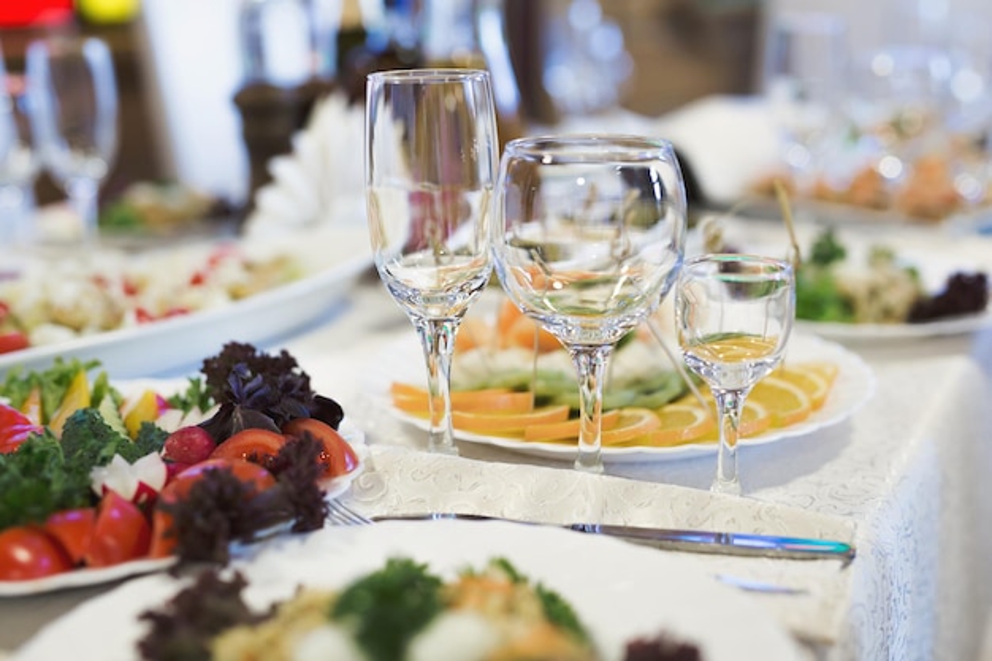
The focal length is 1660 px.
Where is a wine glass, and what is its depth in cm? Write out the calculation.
Position in the image: (431, 206)
Opposite edges: (428, 70), (441, 450)
Span in the image = sqrt((441 - 428)**2 + (450 - 70)**2) = 380 px
Physical span ~ 17.7 cm
Distance from the camera = focal length * physical span / span in the image = 1660 * 17.7 / 380 = 77.3 cm
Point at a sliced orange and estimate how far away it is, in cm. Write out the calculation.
Position in the image: (463, 400)
Opposite edges: (393, 397), (533, 401)
Span in the image = sqrt((533 - 393)**2 + (401 - 397)**2) = 140 px
Physical span ~ 7.2 cm
Distance from the camera = focal length * physical span / span in the image = 1660 * 7.2 / 140 = 85.4 cm
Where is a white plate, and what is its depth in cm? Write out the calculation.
Position in the image: (801, 347)
Opposite edges: (382, 405), (867, 400)
Span in the image = sqrt((867 - 382)**2 + (405 - 400)**2) = 485 px
Physical span ~ 26.6 cm
Distance from the camera = focal length * physical span / span in the image = 1660 * 26.6 / 485 = 91.0 cm
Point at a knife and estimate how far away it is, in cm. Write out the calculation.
Position in the image: (682, 536)
Opposite edges: (373, 517), (853, 555)
Span in the image = sqrt((853 - 373)**2 + (555 - 517)**2) = 482 px
Physical span ~ 20.2 cm
Distance from the camera = focal length * physical span / span in the image = 1660 * 20.2 / 482 = 69.6 cm
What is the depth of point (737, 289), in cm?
74.6
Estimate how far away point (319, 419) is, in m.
0.779
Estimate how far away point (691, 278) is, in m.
0.754
